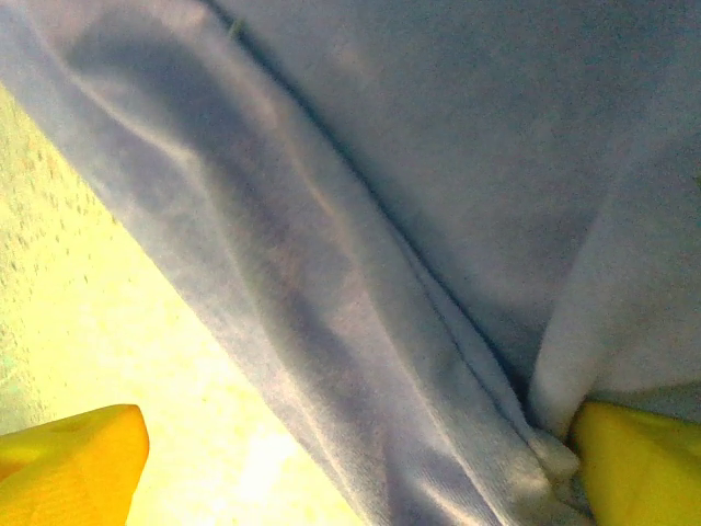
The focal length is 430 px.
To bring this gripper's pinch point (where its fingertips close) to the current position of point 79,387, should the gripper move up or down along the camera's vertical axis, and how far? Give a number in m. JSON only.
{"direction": "down", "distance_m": 0.034}

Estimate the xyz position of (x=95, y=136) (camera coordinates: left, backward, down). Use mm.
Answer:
(85, -140, -43)

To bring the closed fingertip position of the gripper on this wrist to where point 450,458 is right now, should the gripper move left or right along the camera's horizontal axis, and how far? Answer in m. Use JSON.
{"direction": "right", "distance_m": 0.024}

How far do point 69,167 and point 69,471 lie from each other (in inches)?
5.15

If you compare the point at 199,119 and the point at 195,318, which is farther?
the point at 195,318

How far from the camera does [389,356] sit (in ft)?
0.358

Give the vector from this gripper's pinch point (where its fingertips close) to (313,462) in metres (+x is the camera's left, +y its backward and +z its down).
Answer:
(0.015, -0.058, 0.034)

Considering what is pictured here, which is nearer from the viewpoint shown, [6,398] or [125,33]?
[125,33]

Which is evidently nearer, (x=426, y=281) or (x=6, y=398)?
(x=426, y=281)

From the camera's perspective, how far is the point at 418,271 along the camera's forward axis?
0.100 meters

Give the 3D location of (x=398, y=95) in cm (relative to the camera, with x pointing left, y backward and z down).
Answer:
(-0.9, -8.7, -3.5)

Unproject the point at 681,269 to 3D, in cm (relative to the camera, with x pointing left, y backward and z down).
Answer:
(-5.6, -7.3, 0.0)

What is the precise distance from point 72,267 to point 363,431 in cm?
15.4

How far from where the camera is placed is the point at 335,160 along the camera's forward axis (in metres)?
0.100

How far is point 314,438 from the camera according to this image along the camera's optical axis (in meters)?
0.137

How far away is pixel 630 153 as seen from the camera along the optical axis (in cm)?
7.1

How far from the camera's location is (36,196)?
0.606 ft

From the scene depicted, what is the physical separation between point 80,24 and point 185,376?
0.127 m

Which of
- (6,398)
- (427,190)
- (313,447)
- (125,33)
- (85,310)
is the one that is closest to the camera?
(427,190)

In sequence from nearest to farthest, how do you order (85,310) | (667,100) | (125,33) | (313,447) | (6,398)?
(667,100) < (125,33) < (313,447) < (85,310) < (6,398)

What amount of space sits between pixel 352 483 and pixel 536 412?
59mm

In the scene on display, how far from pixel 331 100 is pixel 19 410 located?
0.375 m

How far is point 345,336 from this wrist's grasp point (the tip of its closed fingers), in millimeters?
27

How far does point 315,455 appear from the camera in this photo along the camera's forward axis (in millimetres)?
141

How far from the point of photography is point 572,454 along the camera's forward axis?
9.1 cm

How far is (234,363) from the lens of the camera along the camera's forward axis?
148 millimetres

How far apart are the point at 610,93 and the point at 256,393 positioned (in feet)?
0.444
